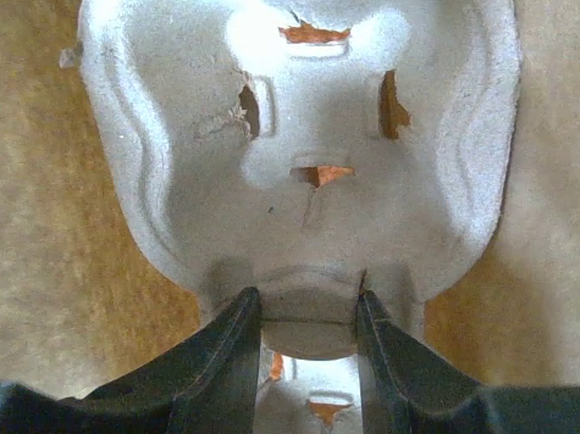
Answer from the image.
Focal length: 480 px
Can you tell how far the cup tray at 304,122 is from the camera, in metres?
0.160

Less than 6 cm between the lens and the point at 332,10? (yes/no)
No.

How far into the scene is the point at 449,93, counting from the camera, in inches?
5.1

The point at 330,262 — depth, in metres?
0.145

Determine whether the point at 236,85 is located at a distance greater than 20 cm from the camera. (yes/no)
No.

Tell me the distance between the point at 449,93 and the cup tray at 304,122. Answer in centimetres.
5.0

